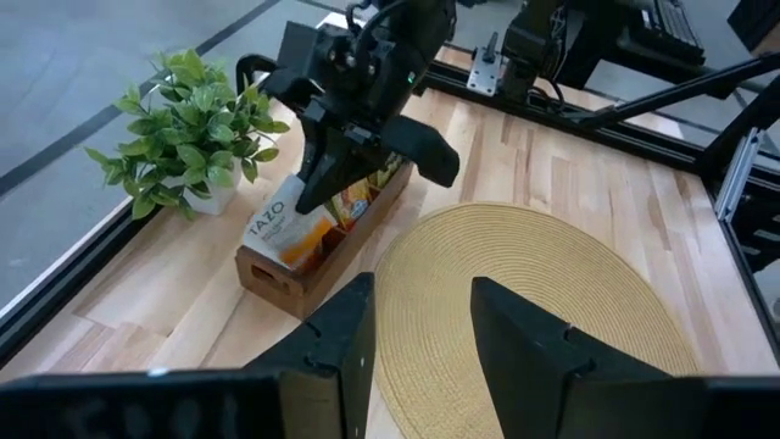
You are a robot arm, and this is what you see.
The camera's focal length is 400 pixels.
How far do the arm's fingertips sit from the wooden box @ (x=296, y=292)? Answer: 26.7 cm
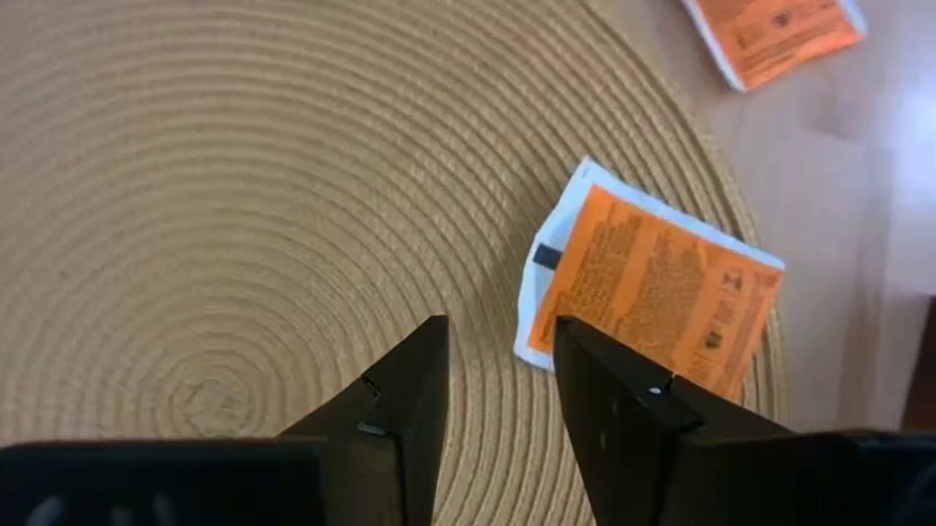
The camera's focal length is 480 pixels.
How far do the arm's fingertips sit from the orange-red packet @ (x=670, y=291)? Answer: 7.1 cm
